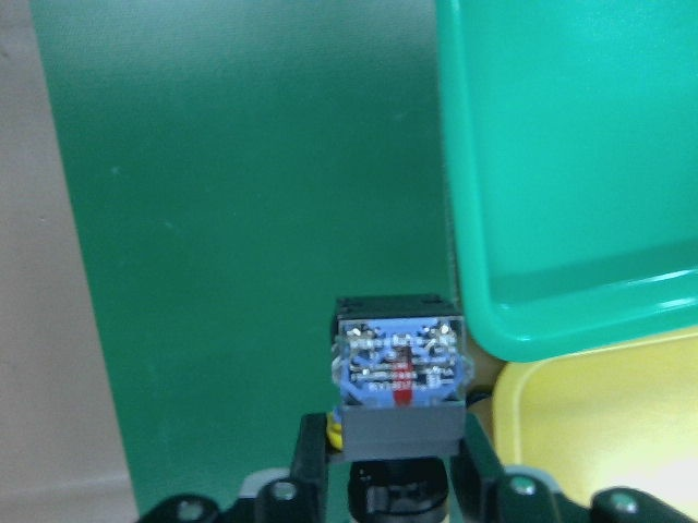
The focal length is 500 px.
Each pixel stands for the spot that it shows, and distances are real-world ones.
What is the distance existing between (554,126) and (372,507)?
8.85 inches

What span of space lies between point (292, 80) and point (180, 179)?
57mm

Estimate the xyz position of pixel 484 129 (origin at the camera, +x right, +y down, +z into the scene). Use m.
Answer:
(0.070, -0.070, 0.272)

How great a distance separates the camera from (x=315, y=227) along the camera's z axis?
0.20 meters

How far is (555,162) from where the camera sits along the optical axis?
28.0 cm

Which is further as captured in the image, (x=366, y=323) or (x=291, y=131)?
(x=291, y=131)

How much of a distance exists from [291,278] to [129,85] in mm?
94

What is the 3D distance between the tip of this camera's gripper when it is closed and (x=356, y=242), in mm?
82

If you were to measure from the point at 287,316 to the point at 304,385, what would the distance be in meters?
0.03

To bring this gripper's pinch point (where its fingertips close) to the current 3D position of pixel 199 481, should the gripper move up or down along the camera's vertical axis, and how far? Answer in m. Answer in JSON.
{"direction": "down", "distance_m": 0.037}

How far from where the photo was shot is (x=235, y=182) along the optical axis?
0.645 ft

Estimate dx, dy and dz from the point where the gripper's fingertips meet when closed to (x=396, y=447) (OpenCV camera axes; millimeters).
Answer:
(0, -8, -22)

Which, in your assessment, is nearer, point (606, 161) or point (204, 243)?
point (204, 243)

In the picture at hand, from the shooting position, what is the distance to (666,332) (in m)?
0.28

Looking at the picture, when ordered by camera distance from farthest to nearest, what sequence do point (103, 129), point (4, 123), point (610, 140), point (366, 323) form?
1. point (610, 140)
2. point (4, 123)
3. point (103, 129)
4. point (366, 323)

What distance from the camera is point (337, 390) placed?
21.8 centimetres

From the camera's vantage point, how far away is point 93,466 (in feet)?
0.95

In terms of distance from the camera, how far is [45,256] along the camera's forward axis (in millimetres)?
263

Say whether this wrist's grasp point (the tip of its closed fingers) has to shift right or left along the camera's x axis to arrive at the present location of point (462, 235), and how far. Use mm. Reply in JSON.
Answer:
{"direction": "right", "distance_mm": 43}

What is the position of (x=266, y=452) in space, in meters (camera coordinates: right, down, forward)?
(-0.039, 0.085, 0.220)

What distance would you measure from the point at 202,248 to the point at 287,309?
0.04m

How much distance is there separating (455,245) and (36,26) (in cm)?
19.8

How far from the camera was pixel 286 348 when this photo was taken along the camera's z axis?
21.2cm

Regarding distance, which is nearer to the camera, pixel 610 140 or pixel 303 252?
pixel 303 252

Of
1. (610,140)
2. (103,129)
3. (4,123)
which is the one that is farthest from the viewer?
(610,140)

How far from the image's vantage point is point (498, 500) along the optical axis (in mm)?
106

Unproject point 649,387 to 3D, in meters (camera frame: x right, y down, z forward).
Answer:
(0.186, 0.082, 0.318)
